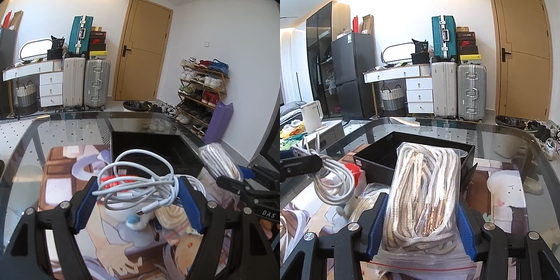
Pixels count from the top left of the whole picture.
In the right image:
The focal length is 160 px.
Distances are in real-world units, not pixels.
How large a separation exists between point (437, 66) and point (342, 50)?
1.504m

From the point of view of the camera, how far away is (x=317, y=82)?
241.0cm

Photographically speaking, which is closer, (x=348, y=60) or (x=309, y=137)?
(x=309, y=137)

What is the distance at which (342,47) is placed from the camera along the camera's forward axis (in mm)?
1900

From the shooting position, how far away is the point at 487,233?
0.210ft

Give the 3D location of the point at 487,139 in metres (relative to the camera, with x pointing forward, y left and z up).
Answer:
(0.467, -0.213, 0.006)

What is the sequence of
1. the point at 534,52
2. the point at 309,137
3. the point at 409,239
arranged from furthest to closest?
the point at 534,52 → the point at 309,137 → the point at 409,239

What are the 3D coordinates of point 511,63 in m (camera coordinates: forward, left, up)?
(1.785, -1.301, 1.157)

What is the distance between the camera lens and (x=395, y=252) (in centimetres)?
8.1

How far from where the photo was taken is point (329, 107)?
8.582 feet

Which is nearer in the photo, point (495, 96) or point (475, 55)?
point (475, 55)

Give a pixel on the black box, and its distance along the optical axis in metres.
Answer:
(388, 153), 0.336 metres

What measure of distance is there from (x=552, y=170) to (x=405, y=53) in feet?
7.826

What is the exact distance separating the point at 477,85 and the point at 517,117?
3.225ft

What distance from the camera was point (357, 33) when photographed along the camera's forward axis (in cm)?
183.0

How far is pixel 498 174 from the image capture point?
29.5cm

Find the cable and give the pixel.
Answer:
[334, 184]

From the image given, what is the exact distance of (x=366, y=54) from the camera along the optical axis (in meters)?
2.136

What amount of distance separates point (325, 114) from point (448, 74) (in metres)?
2.422
